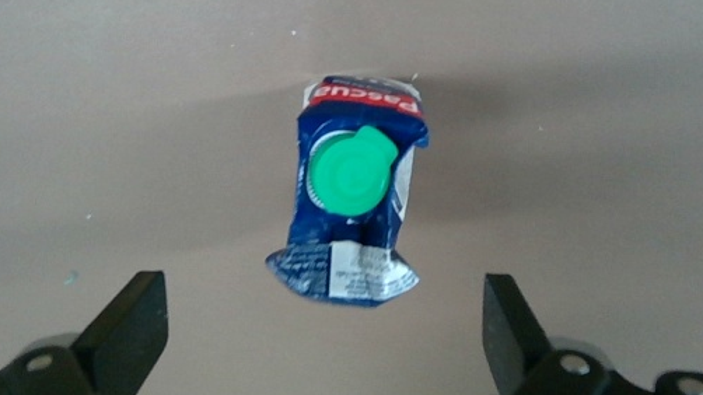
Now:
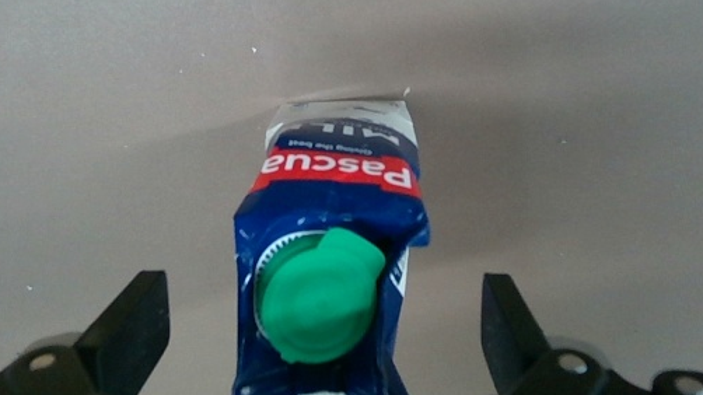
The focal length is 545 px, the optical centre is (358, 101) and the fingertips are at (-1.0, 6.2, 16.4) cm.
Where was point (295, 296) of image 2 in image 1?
[335, 169]
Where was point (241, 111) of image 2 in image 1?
[278, 82]
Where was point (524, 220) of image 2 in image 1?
[506, 195]
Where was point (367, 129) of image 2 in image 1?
[386, 83]
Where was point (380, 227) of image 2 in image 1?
[395, 132]
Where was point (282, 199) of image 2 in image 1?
[329, 111]
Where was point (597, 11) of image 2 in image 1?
[574, 24]
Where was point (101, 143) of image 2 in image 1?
[161, 99]
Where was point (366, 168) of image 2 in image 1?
[387, 99]
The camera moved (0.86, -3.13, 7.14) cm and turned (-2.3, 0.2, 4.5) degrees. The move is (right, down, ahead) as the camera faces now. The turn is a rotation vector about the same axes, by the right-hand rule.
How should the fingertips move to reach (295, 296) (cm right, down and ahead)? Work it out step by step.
Match in image 1: (335, 169)
Lens distortion: small
Corrected for the turn = (335, 169) rotated by (2.3, -0.2, -4.5) degrees = (338, 149)
Parallax in y = 149 - 296 = -147 px
Pixels from centre = 149 - 101 = 48 px
Depth = (focal length × move down - pixels from centre × move ahead) / parallax = (545 × (-3.13) - 48 × 7.14) / (-147) = (-1705.85 - 342.72) / (-147) = -2048.57 / (-147) = 13.9 cm
Right of the camera = (x - centre x) × depth / focal length = (295 - 358) × 13.9 / 545 = -1.6 cm
Down from the camera = (y - centre y) × depth / focal length = (296 - 101) × 13.9 / 545 = 5.0 cm
Offset = (right, down, depth) - fingertips = (-1.6, 5.0, 13.9) - (-1.0, 6.2, 16.4) = (-0.6, -1.2, -2.5) cm
Between the fingers? maybe
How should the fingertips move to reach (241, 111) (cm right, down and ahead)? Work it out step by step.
Match in image 1: (278, 82)
Lens distortion: small
Corrected for the turn = (278, 82) rotated by (2.3, -0.2, -4.5) degrees = (274, 66)
Parallax in y = 66 - 111 = -45 px
Pixels from centre = 66 - 101 = -35 px
Depth = (focal length × move down - pixels from centre × move ahead) / parallax = (545 × (-3.13) - (-35) × 7.14) / (-45) = (-1705.85 - (-249.9)) / (-45) = -1455.95 / (-45) = 32.4 cm
Right of the camera = (x - centre x) × depth / focal length = (241 - 358) × 32.4 / 545 = -7.0 cm
Down from the camera = (y - centre y) × depth / focal length = (111 - 101) × 32.4 / 545 = 0.6 cm
Offset = (right, down, depth) - fingertips = (-7.0, 0.6, 32.4) - (-1.0, 6.2, 16.4) = (-6.0, -5.6, 16.0) cm
Between the fingers? no
